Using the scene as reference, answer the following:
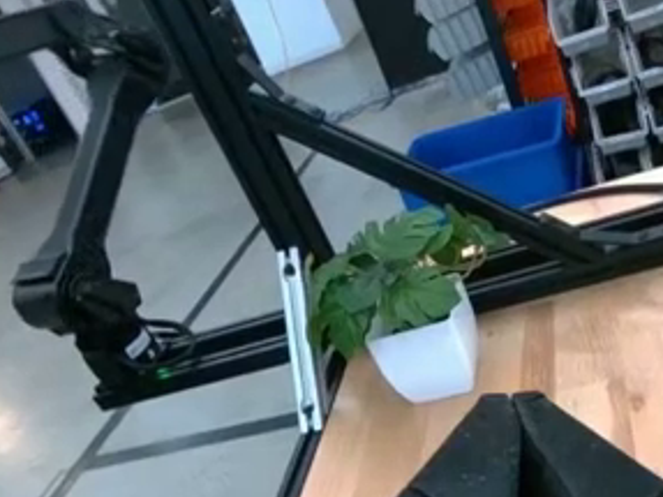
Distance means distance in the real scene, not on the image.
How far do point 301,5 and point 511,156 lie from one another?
11.065ft

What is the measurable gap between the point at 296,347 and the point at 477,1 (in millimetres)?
2080

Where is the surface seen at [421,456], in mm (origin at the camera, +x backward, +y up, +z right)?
(-495, -140, 61)

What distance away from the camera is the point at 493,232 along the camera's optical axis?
0.566 m

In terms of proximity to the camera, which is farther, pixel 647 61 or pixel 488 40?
pixel 488 40

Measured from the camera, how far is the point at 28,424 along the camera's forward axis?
2.927 meters

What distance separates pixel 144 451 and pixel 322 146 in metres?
2.024

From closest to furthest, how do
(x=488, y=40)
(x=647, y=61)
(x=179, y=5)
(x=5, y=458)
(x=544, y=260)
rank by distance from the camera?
(x=179, y=5) < (x=544, y=260) < (x=647, y=61) < (x=488, y=40) < (x=5, y=458)

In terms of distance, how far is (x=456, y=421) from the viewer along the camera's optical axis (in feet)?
1.672

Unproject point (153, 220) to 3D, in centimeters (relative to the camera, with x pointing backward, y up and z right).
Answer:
(-432.2, 14.5, -95.7)

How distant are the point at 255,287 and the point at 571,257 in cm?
243.4

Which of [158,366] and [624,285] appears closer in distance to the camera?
[624,285]

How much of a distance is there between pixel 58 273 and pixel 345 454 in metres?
0.322

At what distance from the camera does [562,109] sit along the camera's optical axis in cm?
219.8

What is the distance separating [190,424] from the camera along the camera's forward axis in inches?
94.87

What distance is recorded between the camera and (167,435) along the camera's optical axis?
2.417 m

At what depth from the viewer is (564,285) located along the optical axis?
23.15 inches

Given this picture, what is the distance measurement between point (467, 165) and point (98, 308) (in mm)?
1621

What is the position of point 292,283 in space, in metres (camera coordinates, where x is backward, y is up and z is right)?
(-0.619, -0.029, -0.030)

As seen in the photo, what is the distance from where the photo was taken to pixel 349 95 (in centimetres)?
475.3

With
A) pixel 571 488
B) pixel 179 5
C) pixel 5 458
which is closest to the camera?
pixel 571 488

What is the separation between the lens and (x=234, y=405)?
2392 millimetres

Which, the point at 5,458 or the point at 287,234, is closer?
the point at 287,234
